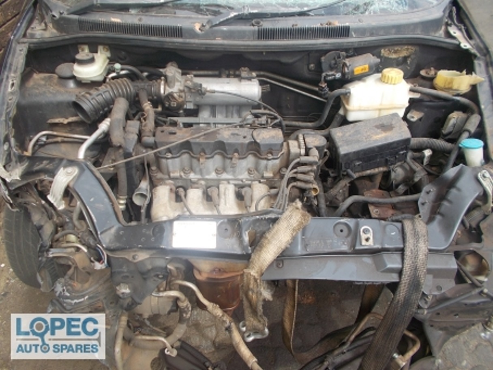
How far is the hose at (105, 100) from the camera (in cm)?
101.2
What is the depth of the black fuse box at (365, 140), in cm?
101.5
